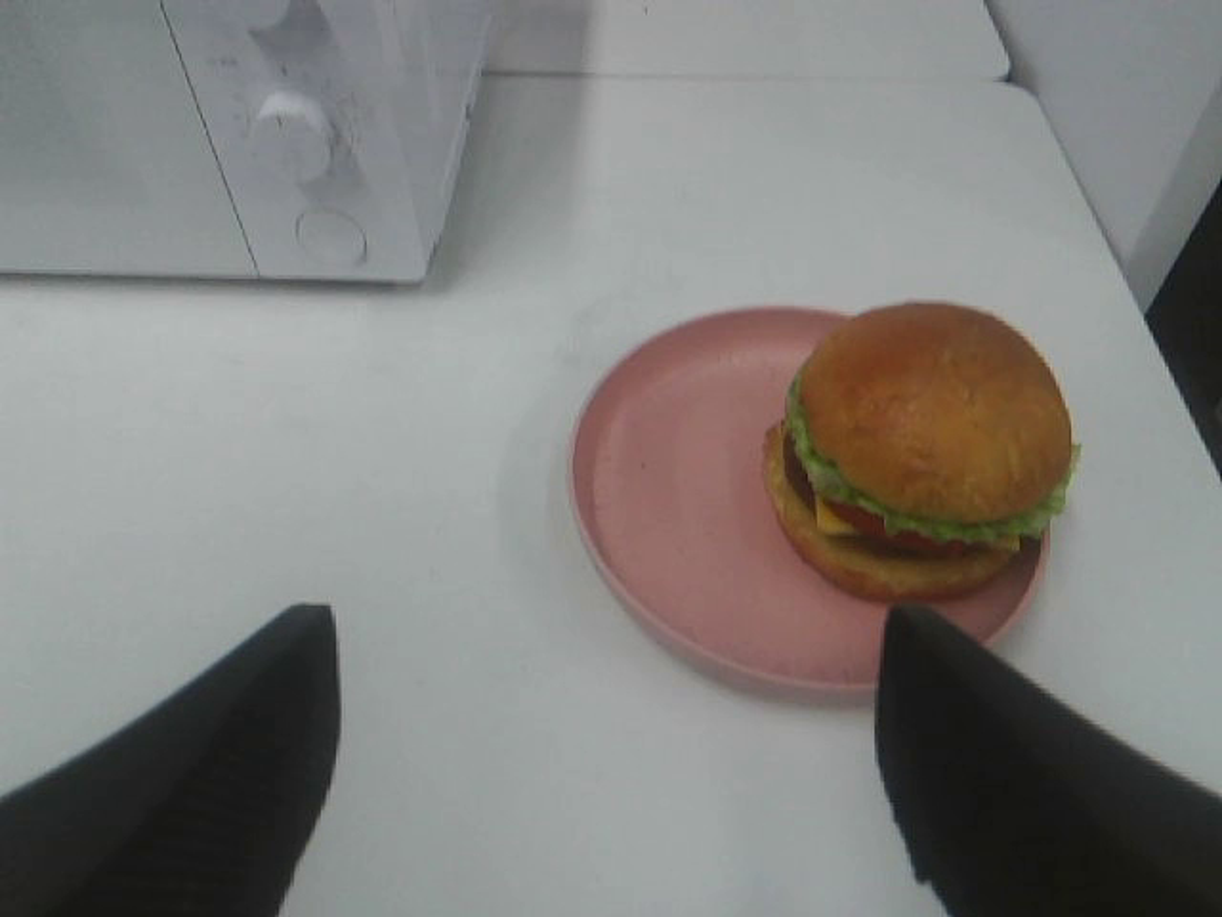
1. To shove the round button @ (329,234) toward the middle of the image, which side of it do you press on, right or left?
left
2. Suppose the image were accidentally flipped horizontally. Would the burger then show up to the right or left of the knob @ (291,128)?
left
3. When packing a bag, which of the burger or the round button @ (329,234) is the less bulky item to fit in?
the round button
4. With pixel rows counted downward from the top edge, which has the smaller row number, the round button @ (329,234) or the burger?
the round button
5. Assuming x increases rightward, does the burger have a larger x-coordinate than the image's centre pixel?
yes
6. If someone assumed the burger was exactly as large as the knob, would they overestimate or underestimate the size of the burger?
underestimate
